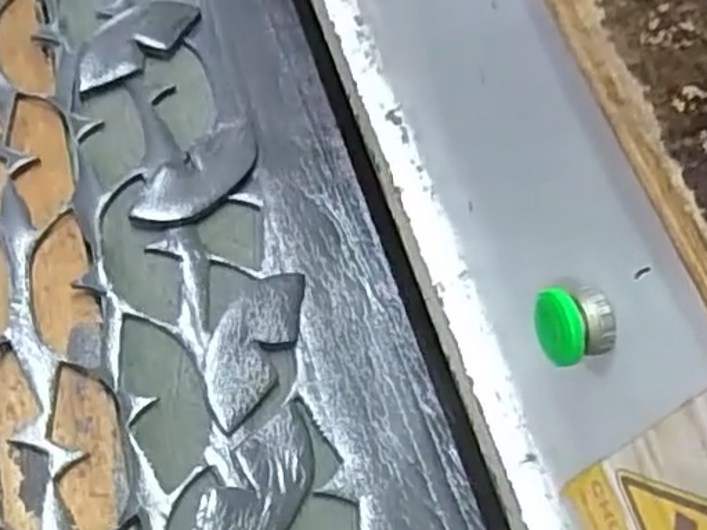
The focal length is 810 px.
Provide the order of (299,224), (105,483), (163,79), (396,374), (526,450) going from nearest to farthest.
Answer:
(526,450) < (105,483) < (396,374) < (299,224) < (163,79)

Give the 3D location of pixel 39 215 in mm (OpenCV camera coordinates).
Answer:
(-265, -43, 662)

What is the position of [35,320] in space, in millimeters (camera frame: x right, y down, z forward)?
(-251, 43, 611)

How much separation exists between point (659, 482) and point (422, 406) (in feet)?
0.802

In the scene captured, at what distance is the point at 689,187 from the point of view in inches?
13.13

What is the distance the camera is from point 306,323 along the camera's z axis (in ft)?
2.079

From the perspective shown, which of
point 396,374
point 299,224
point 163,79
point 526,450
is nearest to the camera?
point 526,450

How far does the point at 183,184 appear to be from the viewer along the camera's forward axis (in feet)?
2.258

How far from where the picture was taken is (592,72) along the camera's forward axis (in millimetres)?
372

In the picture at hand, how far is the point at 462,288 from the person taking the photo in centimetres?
55.3

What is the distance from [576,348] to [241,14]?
54.7 cm

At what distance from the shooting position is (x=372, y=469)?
579 millimetres

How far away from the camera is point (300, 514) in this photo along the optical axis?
55.9cm

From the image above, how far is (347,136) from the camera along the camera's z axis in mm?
709

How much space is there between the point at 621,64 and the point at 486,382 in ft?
0.731

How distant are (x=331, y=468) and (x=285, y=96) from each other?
358mm

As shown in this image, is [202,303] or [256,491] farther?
[202,303]

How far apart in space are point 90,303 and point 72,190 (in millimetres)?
114

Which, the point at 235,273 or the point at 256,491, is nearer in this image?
the point at 256,491

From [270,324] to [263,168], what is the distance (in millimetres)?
156

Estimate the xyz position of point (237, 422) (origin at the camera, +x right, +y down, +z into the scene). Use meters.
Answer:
(-0.085, 0.115, 0.577)

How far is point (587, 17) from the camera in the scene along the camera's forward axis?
1.243ft

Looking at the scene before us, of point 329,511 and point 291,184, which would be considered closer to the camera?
point 329,511
